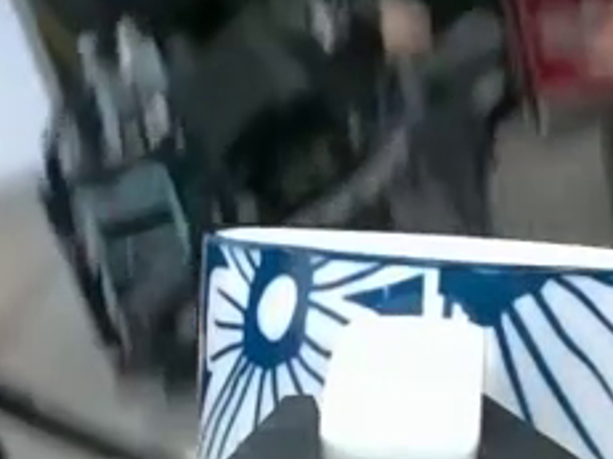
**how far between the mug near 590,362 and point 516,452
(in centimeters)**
about 3 centimeters

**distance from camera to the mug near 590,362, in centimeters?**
about 11 centimeters

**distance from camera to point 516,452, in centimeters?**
about 8 centimeters

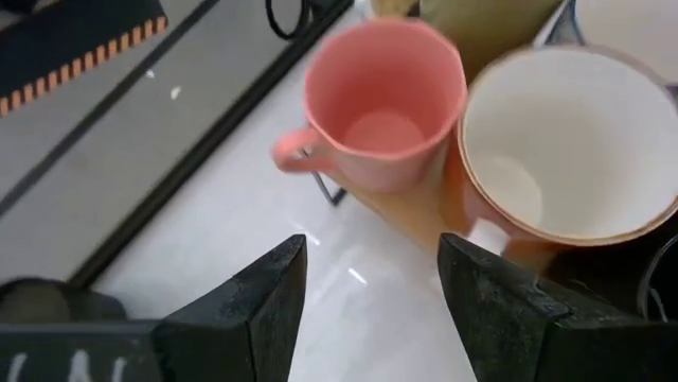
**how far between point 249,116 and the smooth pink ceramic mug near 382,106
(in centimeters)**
about 28 centimeters

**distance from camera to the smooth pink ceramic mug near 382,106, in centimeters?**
about 26 centimeters

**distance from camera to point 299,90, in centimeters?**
about 48 centimeters

